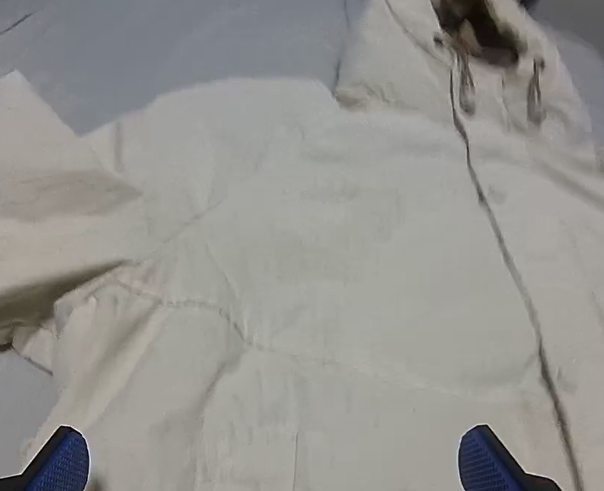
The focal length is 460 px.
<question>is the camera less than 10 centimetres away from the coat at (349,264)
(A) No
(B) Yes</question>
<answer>A</answer>
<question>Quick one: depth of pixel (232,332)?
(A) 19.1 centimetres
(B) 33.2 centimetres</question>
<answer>A</answer>
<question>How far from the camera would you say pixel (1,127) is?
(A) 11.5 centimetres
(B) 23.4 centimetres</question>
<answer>B</answer>
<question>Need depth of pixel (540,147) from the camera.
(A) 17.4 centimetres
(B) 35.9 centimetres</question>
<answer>B</answer>
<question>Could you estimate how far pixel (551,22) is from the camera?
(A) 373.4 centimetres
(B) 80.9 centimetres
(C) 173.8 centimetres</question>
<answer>C</answer>
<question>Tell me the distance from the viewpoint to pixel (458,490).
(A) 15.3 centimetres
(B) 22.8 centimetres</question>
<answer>A</answer>
